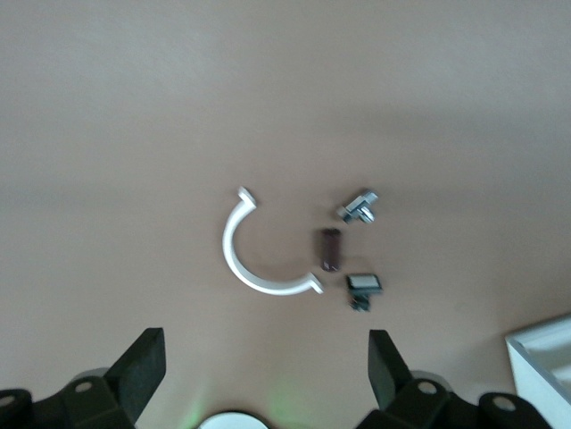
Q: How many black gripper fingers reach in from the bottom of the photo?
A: two
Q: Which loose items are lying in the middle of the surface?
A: white curved piece, silver cross-shaped fitting, dark brown cylinder, small black piece with a grey top
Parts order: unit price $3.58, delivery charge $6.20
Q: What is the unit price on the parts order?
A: $3.58
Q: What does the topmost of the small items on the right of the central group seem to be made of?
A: shiny metal
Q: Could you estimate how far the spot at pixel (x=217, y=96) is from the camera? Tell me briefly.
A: 450 mm.
